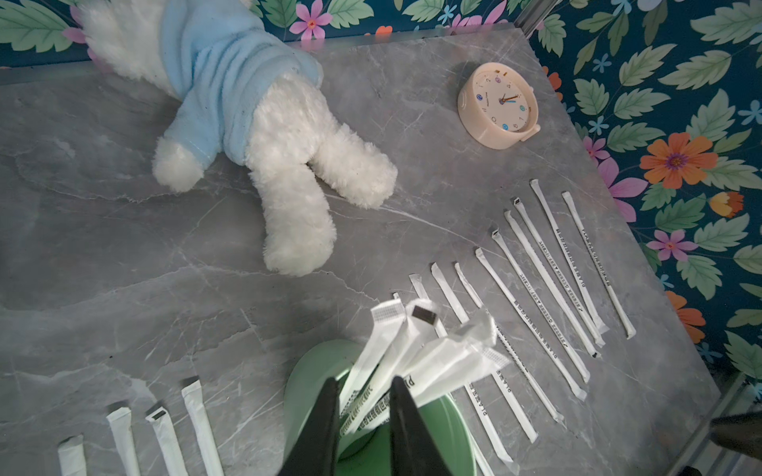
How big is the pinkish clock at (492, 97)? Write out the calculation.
Actual size ~ 12.8 cm
Endpoints: (479, 65), (513, 144)
Size in the image = sqrt((513 - 479)**2 + (144 - 65)**2) = 86 px
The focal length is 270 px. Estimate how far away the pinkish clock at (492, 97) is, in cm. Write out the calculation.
Distance from the camera = focal length * actual size / size in the image = 270 * 12.8 / 86 = 40.2 cm
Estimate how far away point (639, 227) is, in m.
0.53
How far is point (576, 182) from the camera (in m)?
0.47
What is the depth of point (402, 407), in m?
0.08
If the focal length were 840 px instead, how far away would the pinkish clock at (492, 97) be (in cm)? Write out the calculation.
Distance from the camera = focal length * actual size / size in the image = 840 * 12.8 / 86 = 125.0 cm
